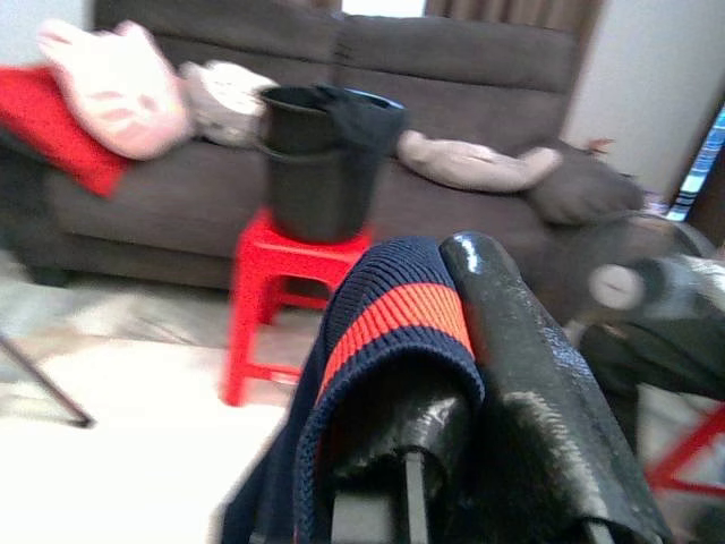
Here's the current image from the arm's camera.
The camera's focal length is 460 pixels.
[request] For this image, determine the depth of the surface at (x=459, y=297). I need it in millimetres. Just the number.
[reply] 70
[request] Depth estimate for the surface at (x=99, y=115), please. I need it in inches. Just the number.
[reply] 43.5
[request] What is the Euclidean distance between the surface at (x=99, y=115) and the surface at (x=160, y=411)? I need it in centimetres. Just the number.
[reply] 72.8
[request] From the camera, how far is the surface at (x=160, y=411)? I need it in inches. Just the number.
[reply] 41.5
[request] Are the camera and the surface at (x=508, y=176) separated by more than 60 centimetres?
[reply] yes
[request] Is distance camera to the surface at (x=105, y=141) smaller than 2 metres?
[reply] yes
